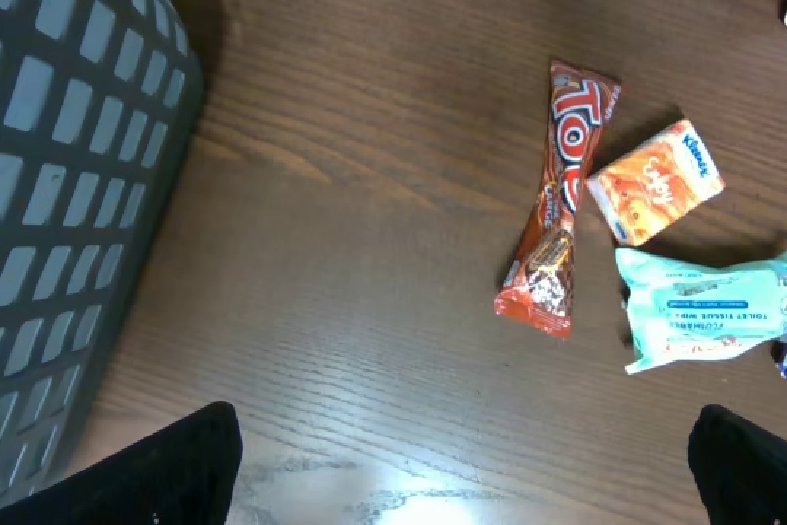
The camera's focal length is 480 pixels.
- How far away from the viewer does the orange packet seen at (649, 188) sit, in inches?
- 11.7 in
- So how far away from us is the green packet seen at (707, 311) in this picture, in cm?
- 28.9 cm
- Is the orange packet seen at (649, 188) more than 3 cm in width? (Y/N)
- Y
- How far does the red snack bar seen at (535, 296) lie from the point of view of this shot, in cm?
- 30.0 cm
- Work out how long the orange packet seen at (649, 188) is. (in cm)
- 7.5 cm
